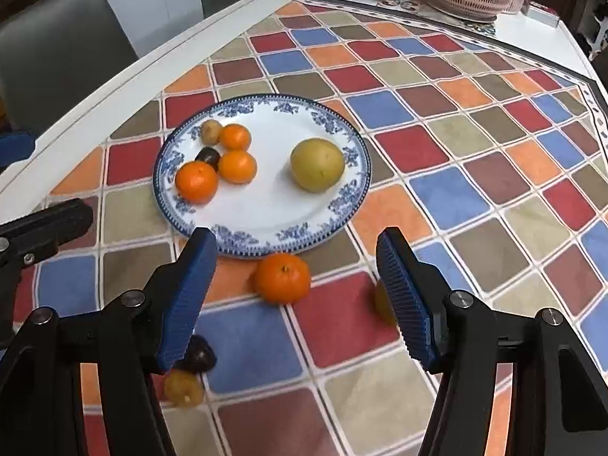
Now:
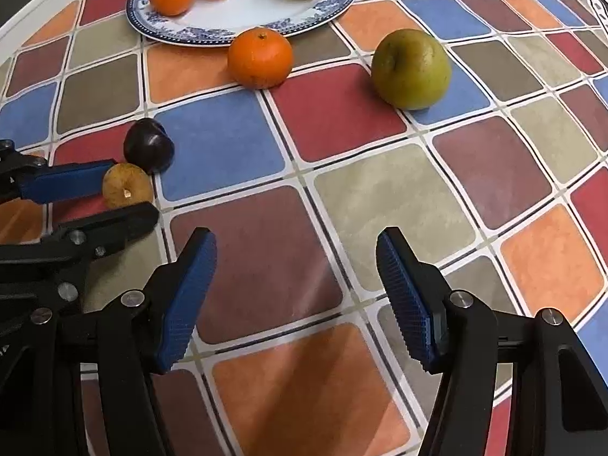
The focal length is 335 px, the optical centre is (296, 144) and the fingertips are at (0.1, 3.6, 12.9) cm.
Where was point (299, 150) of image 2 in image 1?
[314, 358]
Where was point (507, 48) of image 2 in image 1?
[502, 227]
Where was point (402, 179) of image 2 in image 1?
[392, 378]
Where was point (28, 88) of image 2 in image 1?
[66, 254]
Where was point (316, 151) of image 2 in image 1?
[327, 358]
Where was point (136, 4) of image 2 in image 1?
[162, 182]
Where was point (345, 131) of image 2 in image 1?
[351, 342]
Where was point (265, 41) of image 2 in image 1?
[289, 272]
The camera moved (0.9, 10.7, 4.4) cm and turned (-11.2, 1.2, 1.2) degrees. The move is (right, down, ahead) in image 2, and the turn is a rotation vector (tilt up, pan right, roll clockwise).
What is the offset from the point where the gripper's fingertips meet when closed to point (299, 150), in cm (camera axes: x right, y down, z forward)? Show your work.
Same point in image 1: (314, 358)
Lens distortion: too large to triangulate
Depth by eye ≈ 18.3 cm
Right of the camera = (x - centre x) * depth / focal length = (299 - 296) * 18.3 / 335 = 0.2 cm
Down from the camera = (y - centre y) * depth / focal length = (150 - 144) * 18.3 / 335 = 0.3 cm
From the fingertips = (right, down, depth) - fingertips = (0.2, 0.3, 18.3) - (0.1, 3.6, 12.9) = (0.1, -3.3, 5.4) cm
Is that point where the fingertips would close? no
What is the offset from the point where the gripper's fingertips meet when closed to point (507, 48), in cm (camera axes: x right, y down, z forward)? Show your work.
Same point in image 1: (502, 227)
Lens distortion: too large to triangulate
Depth by eye ≈ 24.8 cm
Right of the camera ≈ 18.9 cm
Down from the camera ≈ -8.6 cm
From the fingertips = (right, down, depth) - fingertips = (18.9, -8.6, 24.8) - (0.1, 3.6, 12.9) = (18.8, -12.2, 11.9) cm
Is that point where the fingertips would close? no
